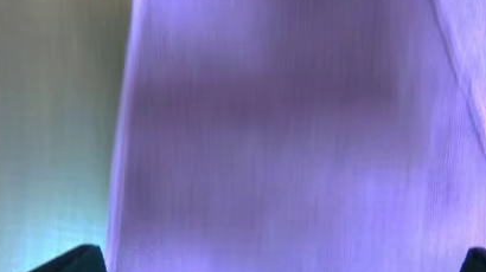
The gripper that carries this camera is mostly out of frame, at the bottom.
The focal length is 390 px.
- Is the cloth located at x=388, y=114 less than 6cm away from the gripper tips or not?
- no
